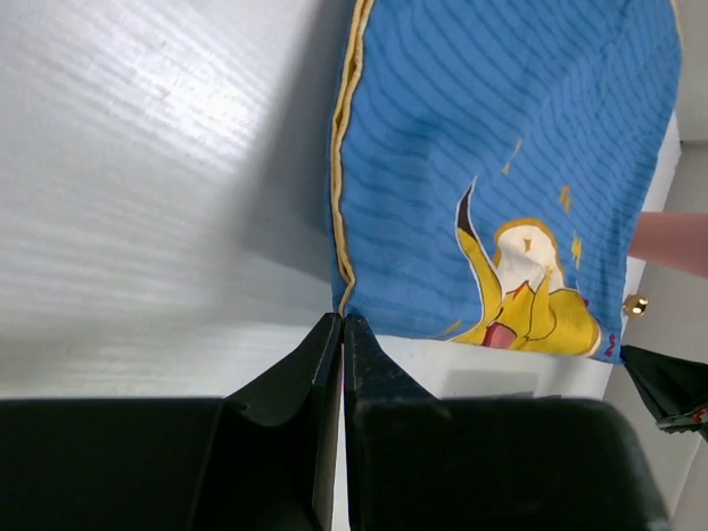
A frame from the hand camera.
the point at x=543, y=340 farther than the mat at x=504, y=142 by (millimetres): 84
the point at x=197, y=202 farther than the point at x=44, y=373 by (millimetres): 22
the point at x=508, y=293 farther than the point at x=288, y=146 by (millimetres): 150
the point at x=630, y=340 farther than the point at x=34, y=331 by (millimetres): 676
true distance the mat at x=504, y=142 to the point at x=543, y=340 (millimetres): 172
